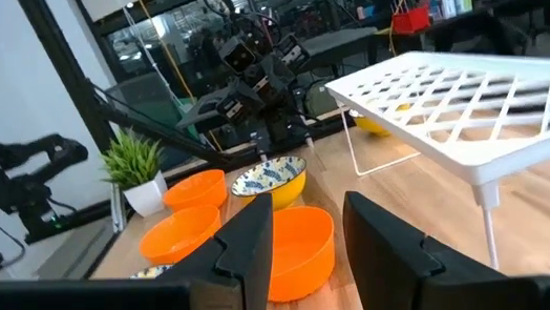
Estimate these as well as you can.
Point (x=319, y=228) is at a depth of 40 cm.
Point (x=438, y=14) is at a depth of 192 cm.
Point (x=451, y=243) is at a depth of 34 cm.
